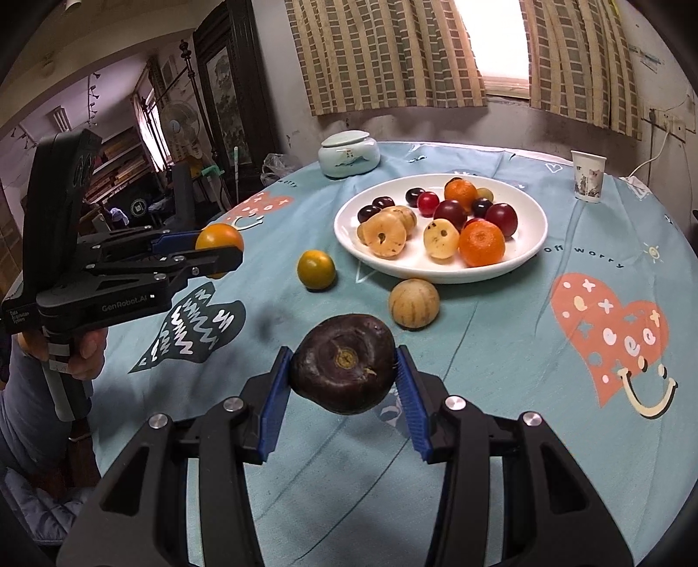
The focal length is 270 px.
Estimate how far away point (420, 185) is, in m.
0.39
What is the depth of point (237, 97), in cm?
125.1
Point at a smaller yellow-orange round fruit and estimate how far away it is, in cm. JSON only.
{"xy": [316, 270], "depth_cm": 26.1}
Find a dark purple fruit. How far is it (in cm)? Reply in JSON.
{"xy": [343, 365], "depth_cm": 10.6}
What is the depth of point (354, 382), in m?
0.10
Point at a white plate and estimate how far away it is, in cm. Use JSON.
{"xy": [527, 237], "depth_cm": 24.5}
